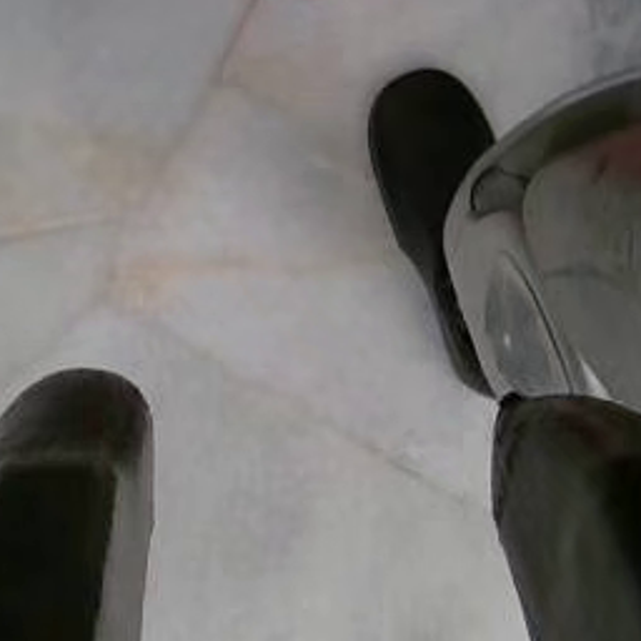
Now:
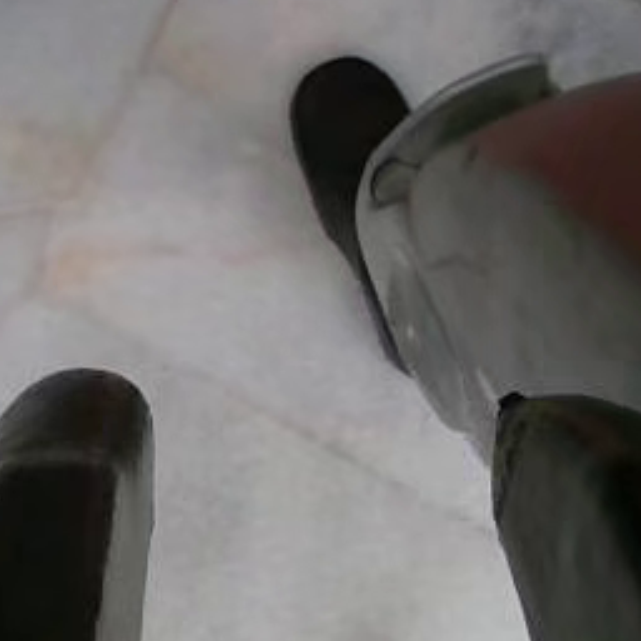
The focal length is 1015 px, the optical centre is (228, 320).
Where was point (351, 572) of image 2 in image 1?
[412, 585]
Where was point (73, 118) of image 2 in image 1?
[145, 130]
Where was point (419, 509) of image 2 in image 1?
[481, 524]
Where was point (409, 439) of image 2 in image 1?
[473, 454]
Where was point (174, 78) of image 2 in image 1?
[246, 92]
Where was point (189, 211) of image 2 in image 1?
[258, 224]
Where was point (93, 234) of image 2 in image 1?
[163, 244]
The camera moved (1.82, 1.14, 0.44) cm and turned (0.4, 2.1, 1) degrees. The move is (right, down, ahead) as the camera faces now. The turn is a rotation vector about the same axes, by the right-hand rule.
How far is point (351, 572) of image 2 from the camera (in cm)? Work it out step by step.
Match in image 1: (412, 585)
Lens distortion: small
Corrected for the turn = (412, 585) rotated by (-0.4, -2.1, -1) degrees = (379, 588)
Disparity in x = 379 - 351 = 28 px
Pixels from centre = 379 - 228 = 151 px
Depth = (focal length × move right - pixels from centre × move ahead) / disparity = (1015 × 1.82 - 151 × 0.44) / 28 = (1847.3 - 66.44) / 28 = 1780.86 / 28 = 63.6 cm
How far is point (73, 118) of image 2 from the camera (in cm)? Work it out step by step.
Match in image 1: (145, 130)
Lens distortion: small
Corrected for the turn = (145, 130) rotated by (-0.4, -2.1, -1) degrees = (104, 138)
Disparity in x = 104 - 73 = 31 px
Pixels from centre = 104 - 228 = -124 px
Depth = (focal length × move right - pixels from centre × move ahead) / disparity = (1015 × 1.82 - (-124) × 0.44) / 31 = (1847.3 - (-54.56)) / 31 = 1901.86 / 31 = 61.4 cm
